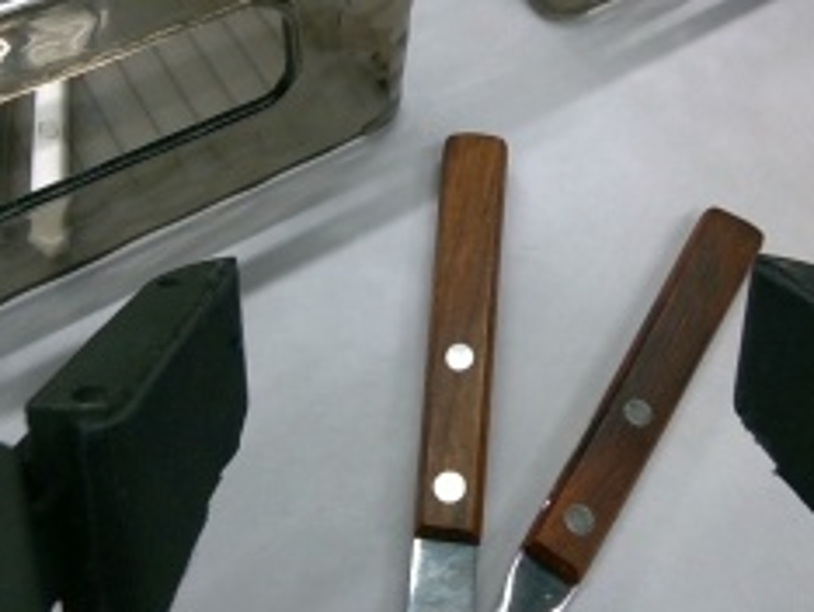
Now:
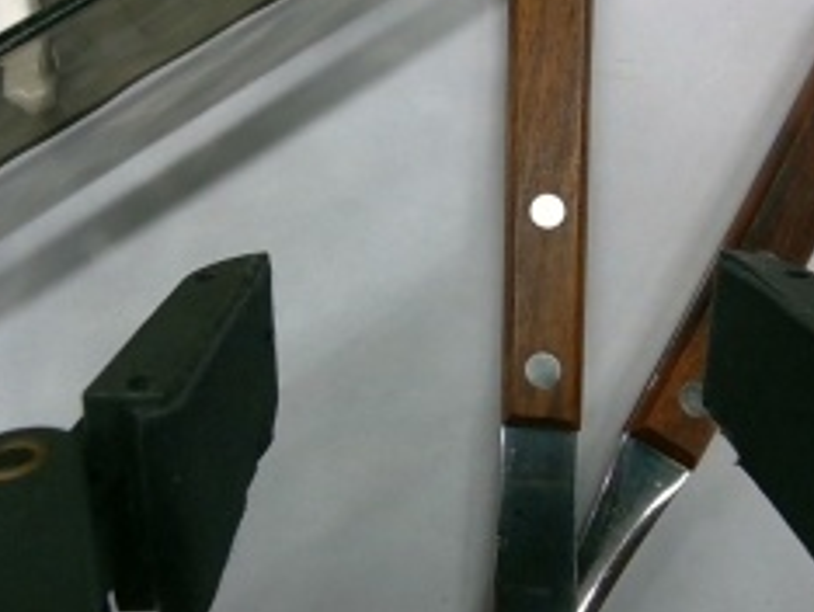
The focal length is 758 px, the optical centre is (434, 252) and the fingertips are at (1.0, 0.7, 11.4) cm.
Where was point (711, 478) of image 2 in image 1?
[595, 597]
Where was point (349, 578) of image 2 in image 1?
out of view
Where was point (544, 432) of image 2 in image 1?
[449, 543]
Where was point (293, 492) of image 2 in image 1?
[225, 593]
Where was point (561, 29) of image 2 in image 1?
[477, 219]
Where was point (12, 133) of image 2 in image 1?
[28, 271]
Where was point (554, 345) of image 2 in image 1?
[461, 466]
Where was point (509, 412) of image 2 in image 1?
[419, 523]
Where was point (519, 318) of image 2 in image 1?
[433, 442]
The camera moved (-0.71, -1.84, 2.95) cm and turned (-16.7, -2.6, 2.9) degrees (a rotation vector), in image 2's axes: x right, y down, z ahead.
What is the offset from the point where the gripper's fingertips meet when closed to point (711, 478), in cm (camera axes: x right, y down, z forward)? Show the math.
Match in image 1: (595, 597)
Lens distortion: small
Corrected for the turn = (595, 597) rotated by (16.7, 2.6, -2.9) degrees = (628, 349)
Disparity in y = 349 − 478 = -129 px
Pixels from centre = 349 − 252 = 97 px
Depth = (focal length × move down − pixels from centre × move ahead) / disparity = (758 × (-1.84) − 97 × 2.95) / (-129) = (-1394.72 − 286.15) / (-129) = -1680.87 / (-129) = 13.0 cm
Right of the camera = (x − centre x) × depth / focal length = (711 − 434) × 13.0 / 758 = 4.8 cm
Down from the camera = (y − centre y) × depth / focal length = (478 − 252) × 13.0 / 758 = 3.9 cm
Offset = (right, down, depth) − fingertips = (4.8, 3.9, 13.0) − (1.0, 0.7, 11.4) = (3.8, 3.2, 1.6) cm
Between the fingers? no
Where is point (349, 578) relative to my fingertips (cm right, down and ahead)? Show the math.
Match in image 1: out of view, so can't triangulate
Depth by eye ≈ 12.8 cm
Right of the camera = (x − centre x) × depth / focal length = (349 − 434) × 12.8 / 758 = -1.4 cm
Down from the camera = (y − centre y) × depth / focal length = (578 − 252) × 12.8 / 758 = 5.5 cm
Offset = (right, down, depth) − fingertips = (-1.4, 5.5, 12.8) − (1.0, 0.7, 11.4) = (-2.4, 4.8, 1.4) cm
Between the fingers? no
